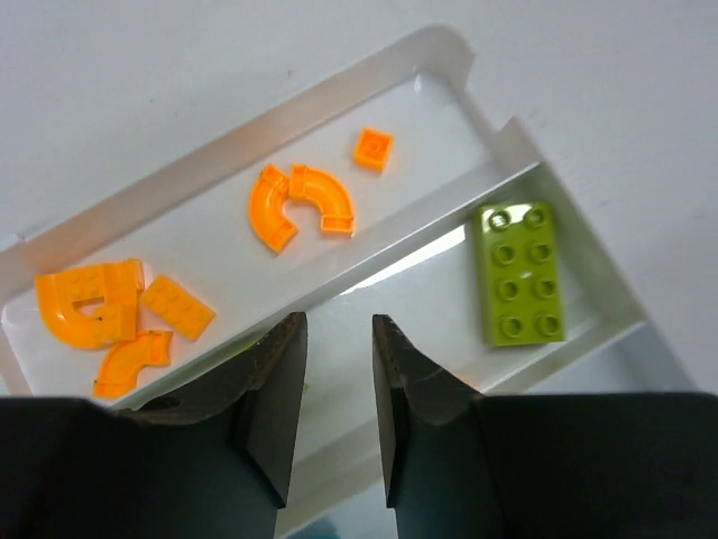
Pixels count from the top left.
Which way to the small orange square near (373,151) from the tool tip, left or right?
A. left B. right
Answer: B.
quick check: the curved orange lego near (273,227) left or right of the tool tip
A. left B. right
Answer: A.
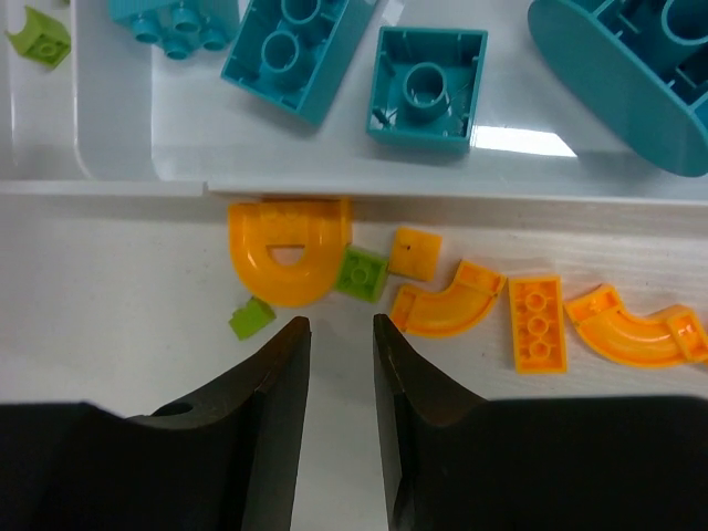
Which way to the small orange curved lego near (444,314) from the tool tip, left or right?
A. left B. right
Answer: B.
quick check: the orange arch lego near (313,226) left or right of the tool tip
A. left B. right
Answer: A.
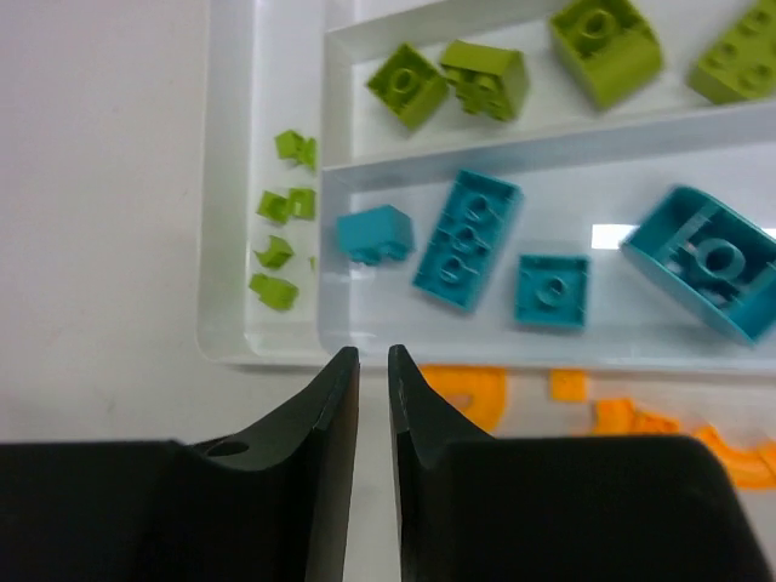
Which way to the small orange square near (566,382) from the tool tip, left or right?
A. right B. left
Answer: A.
quick check: the small orange curved lego near (615,412) left or right of the tool tip
A. right B. left
Answer: A.
